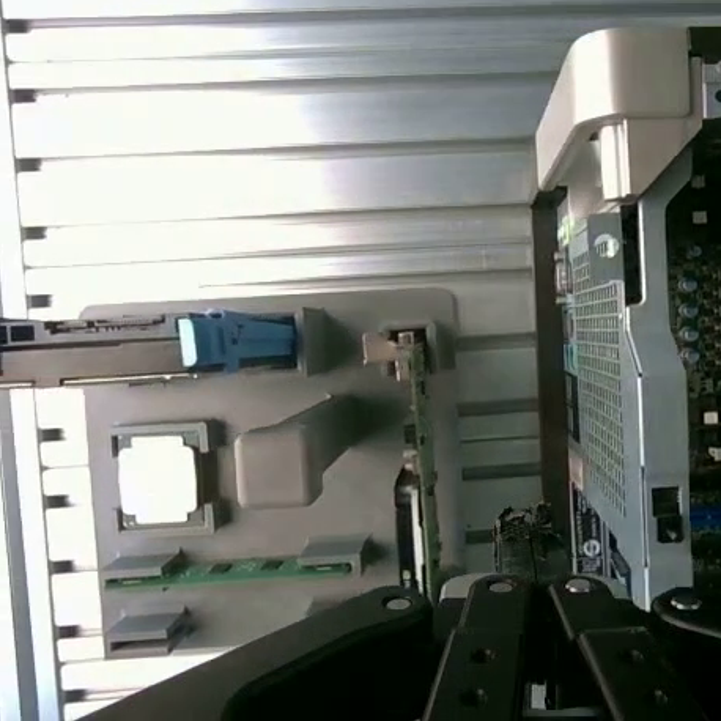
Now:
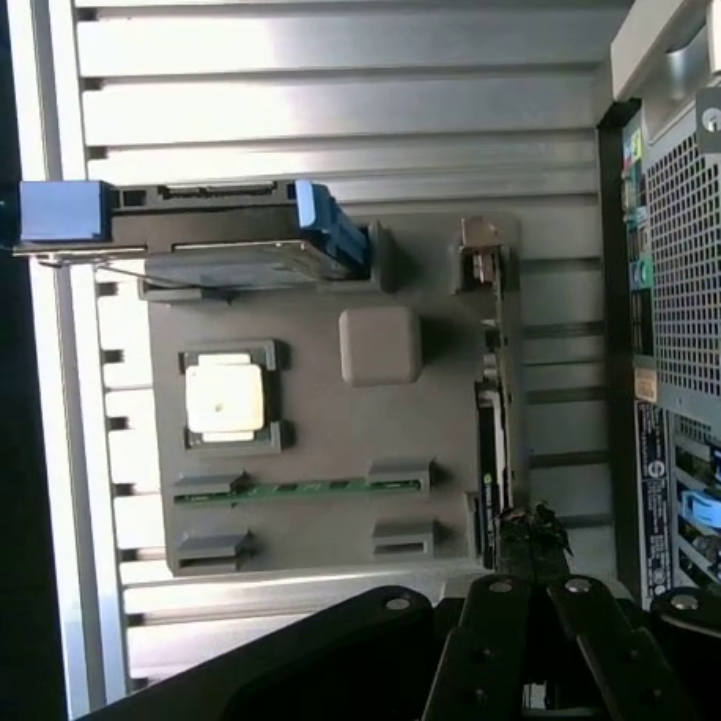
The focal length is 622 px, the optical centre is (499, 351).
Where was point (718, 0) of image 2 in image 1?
[608, 129]
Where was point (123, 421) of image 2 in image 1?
[62, 498]
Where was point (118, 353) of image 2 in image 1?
[56, 431]
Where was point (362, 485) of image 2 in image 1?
[294, 568]
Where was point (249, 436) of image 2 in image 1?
[183, 518]
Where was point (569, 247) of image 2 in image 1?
[505, 324]
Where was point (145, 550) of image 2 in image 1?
[82, 626]
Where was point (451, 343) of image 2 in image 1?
[382, 424]
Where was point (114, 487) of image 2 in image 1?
[52, 564]
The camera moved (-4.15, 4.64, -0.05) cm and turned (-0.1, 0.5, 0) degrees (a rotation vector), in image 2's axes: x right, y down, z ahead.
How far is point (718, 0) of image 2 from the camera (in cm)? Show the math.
In image 1: (608, 129)
Lens distortion: small
Without the rotation = (608, 129) rotated by (0.1, -0.5, 0) degrees = (602, 128)
Parallax in y = 128 − 0 = 128 px
Pixels from centre = 128 − 351 = -223 px
Depth = (focal length × move down − pixels from centre × move ahead) ÷ parallax = (622 × 4.64 − (-223) × (-0.05)) ÷ 128 = (2886.08 − 11.15) ÷ 128 = 2874.93 ÷ 128 = 22.5 cm
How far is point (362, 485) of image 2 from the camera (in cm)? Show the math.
In image 1: (294, 568)
Lens distortion: small
Without the rotation = (294, 568) rotated by (0.1, -0.5, 0) degrees = (288, 567)
Parallax in y = 567 − 485 = 82 px
Pixels from centre = 567 − 351 = 216 px
Depth = (focal length × move down − pixels from centre × move ahead) ÷ parallax = (622 × 4.64 − 216 × (-0.05)) ÷ 82 = (2886.08 − (-10.8)) ÷ 82 = 2896.88 ÷ 82 = 35.3 cm
